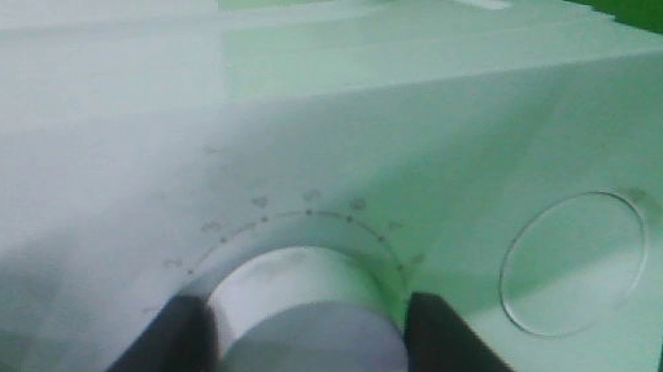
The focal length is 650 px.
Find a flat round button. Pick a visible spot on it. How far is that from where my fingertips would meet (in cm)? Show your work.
Where the fingertips would meet: at (298, 352), depth ≈ 12.0 cm
Flat round button: at (575, 266), depth ≈ 13.2 cm
Forward = object depth - fingertip depth = 13.2 - 12.0 = 1.2 cm
Right of the fingertips ≈ 5.6 cm
Down from the fingertips ≈ -1.5 cm
Distance = √(forward² + right² + down²) = √(1.2² + 5.6² + (-1.5)²) = 5.9 cm
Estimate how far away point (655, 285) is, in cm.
13.8
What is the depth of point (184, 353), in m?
0.100
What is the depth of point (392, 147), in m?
0.113
